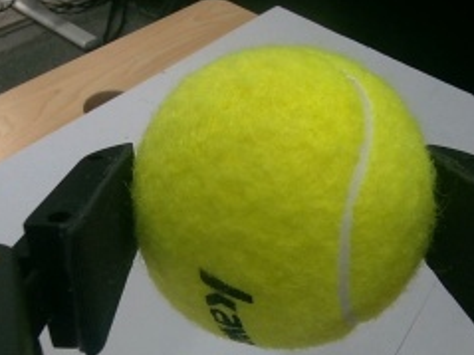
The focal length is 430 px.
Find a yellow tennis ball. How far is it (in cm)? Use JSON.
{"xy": [282, 195], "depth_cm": 7.9}
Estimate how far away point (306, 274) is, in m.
0.083
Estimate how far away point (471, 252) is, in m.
0.092
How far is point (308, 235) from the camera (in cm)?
8.0
